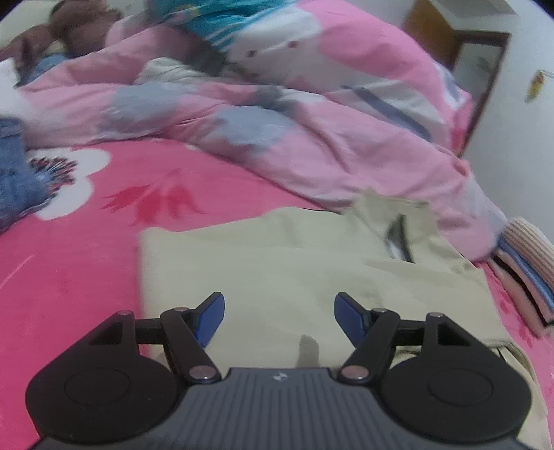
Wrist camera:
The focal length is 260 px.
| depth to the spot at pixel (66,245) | 0.21 m |
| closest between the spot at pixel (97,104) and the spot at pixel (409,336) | the spot at pixel (409,336) |
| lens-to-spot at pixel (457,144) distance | 0.69 m |
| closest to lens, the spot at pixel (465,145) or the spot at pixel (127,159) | the spot at pixel (127,159) |
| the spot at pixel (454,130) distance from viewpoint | 0.64 m |
